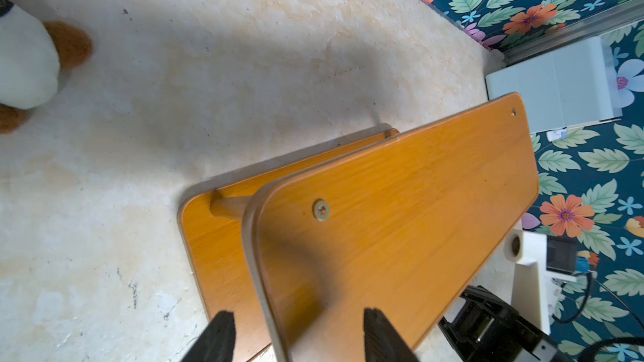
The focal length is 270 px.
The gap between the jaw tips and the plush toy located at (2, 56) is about 20 cm.
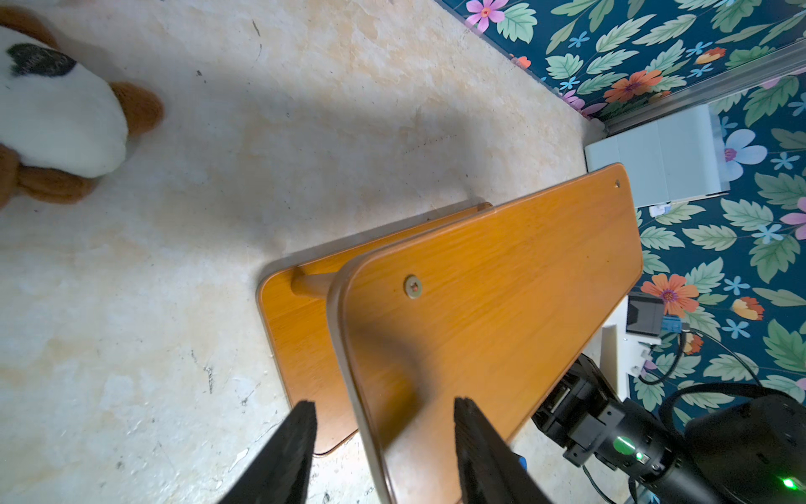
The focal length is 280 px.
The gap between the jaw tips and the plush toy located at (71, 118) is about 20 cm.
